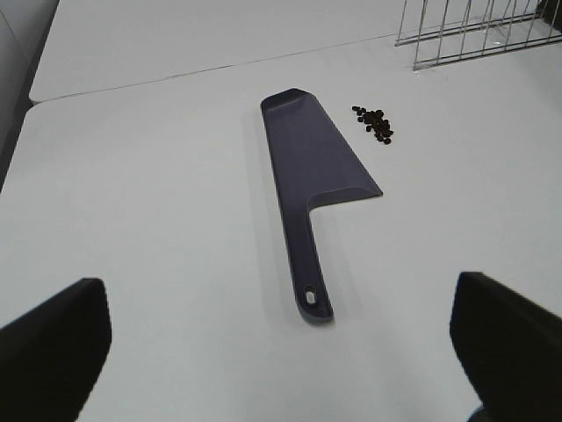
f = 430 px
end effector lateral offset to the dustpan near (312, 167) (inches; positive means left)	-2
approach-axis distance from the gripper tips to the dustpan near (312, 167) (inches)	16
